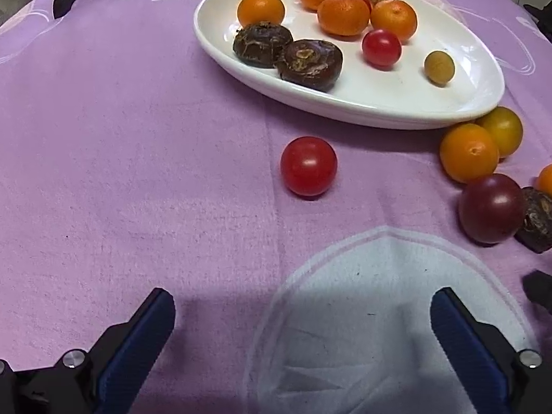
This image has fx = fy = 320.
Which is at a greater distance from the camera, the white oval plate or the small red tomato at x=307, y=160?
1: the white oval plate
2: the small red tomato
1
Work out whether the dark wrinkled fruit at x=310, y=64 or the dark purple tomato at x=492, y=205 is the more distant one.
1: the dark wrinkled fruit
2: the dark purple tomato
1
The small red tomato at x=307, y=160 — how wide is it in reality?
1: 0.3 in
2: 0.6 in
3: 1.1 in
3
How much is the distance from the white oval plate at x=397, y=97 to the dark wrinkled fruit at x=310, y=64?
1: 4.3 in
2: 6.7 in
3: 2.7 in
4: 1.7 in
3
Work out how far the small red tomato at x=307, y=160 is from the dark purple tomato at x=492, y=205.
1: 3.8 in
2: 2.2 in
1
